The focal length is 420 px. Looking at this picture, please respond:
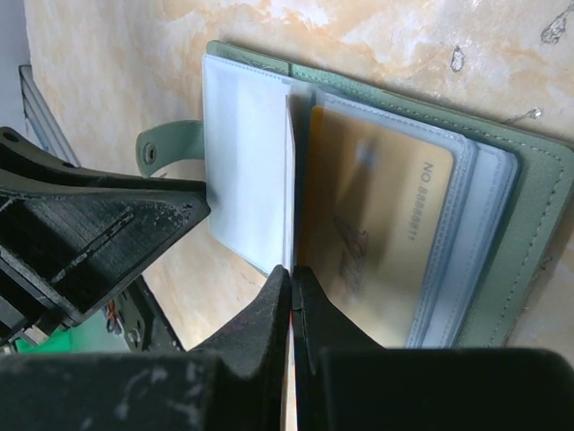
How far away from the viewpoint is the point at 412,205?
0.392 feet

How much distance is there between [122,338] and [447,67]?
0.468m

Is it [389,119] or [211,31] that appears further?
[211,31]

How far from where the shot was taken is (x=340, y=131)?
0.442 ft

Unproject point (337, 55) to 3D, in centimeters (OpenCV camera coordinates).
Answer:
(1.7, -5.5, 14.3)

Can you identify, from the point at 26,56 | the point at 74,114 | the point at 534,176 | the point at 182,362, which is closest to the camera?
the point at 182,362

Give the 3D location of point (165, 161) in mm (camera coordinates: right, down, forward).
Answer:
(-59, -26, 207)

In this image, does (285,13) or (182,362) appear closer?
(182,362)

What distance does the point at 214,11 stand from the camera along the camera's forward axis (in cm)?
19.4

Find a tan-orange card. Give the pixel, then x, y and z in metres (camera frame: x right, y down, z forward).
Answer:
[379, 222], at (0.029, 0.002, 0.131)

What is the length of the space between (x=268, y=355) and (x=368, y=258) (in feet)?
0.240

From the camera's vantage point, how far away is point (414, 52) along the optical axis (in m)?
0.120

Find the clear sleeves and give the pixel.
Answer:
(244,164)

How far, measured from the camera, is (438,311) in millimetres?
124

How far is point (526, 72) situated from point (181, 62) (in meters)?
0.180

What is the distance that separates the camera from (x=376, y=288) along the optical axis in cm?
14.0

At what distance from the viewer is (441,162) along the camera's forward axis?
109 millimetres

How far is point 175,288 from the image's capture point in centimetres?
32.2

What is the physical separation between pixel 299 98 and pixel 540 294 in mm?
96
